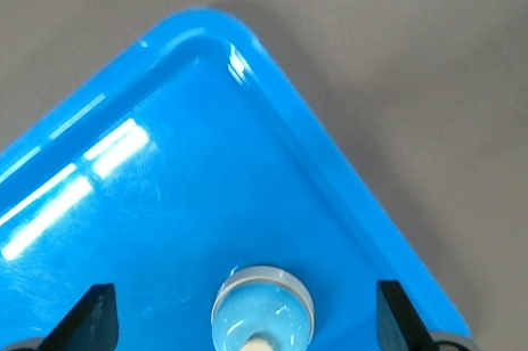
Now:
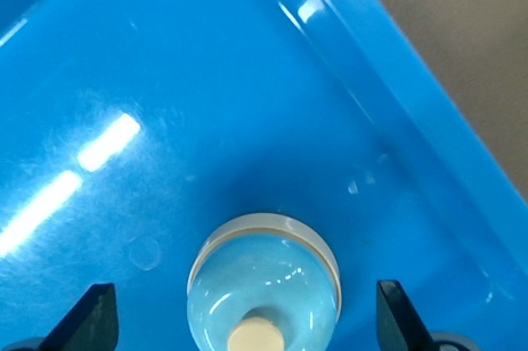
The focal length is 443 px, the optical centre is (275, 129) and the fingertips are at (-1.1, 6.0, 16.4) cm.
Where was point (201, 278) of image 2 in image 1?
[221, 310]
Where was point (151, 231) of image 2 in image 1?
[186, 276]
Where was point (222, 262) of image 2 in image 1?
[236, 301]
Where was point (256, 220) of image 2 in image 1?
[259, 272]
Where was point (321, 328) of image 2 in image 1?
[299, 345]
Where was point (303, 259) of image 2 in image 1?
[288, 300]
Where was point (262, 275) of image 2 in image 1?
[261, 310]
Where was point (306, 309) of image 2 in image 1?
[289, 332]
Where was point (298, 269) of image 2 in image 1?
[284, 306]
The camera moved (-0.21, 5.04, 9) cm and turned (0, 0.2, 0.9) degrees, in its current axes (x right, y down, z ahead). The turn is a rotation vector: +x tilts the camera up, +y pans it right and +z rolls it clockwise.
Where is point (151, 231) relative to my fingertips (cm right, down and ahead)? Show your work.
In image 1: (186, 276)
Lens distortion: small
Without the rotation = (186, 276) rotated by (0, -0.2, -0.9) degrees = (187, 277)
Parallax in y = 277 - 231 = 46 px
Pixels from centre = 277 - 129 = 148 px
Depth = (focal length · move down - pixels from centre · move ahead) / parallax = (443 · 5.04 - 148 · 9) / 46 = (2232.72 - 1332) / 46 = 900.72 / 46 = 19.6 cm
Right of the camera = (x - centre x) · depth / focal length = (151 - 275) · 19.6 / 443 = -5.5 cm
Down from the camera = (y - centre y) · depth / focal length = (231 - 129) · 19.6 / 443 = 4.5 cm
From the fingertips = (right, down, depth) - fingertips = (-5.5, 4.5, 19.6) - (-1.1, 6.0, 16.4) = (-4.4, -1.5, 3.2) cm
Between the fingers? no
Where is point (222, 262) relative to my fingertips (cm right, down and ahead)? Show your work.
In image 1: (236, 301)
Lens distortion: small
Without the rotation = (236, 301) rotated by (0, -0.2, -0.9) degrees = (237, 302)
Parallax in y = 302 - 262 = 40 px
Pixels from centre = 302 - 129 = 173 px
Depth = (focal length · move down - pixels from centre · move ahead) / parallax = (443 · 5.04 - 173 · 9) / 40 = (2232.72 - 1557) / 40 = 675.72 / 40 = 16.9 cm
Right of the camera = (x - centre x) · depth / focal length = (222 - 275) · 16.9 / 443 = -2.0 cm
Down from the camera = (y - centre y) · depth / focal length = (262 - 129) · 16.9 / 443 = 5.1 cm
From the fingertips = (right, down, depth) - fingertips = (-2.0, 5.1, 16.9) - (-1.1, 6.0, 16.4) = (-0.9, -0.9, 0.5) cm
Between the fingers? maybe
